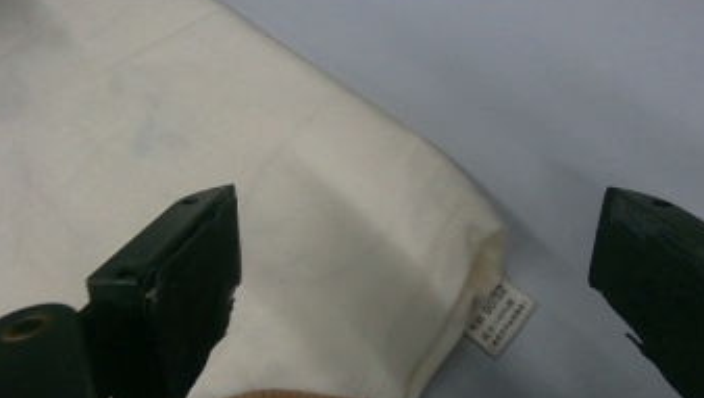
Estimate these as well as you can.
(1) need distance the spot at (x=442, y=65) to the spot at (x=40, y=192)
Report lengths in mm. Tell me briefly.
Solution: Taking depth into account, the spot at (x=442, y=65) and the spot at (x=40, y=192) are 155 mm apart.
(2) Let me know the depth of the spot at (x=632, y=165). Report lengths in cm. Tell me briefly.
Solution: Seen from the camera, the spot at (x=632, y=165) lies at a depth of 13.6 cm.
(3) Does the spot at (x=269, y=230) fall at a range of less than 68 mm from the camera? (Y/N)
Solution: N
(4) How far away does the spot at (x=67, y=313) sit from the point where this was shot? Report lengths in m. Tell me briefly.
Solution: In camera coordinates, the spot at (x=67, y=313) has a depth of 0.065 m.
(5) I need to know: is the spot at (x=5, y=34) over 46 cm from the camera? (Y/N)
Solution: N
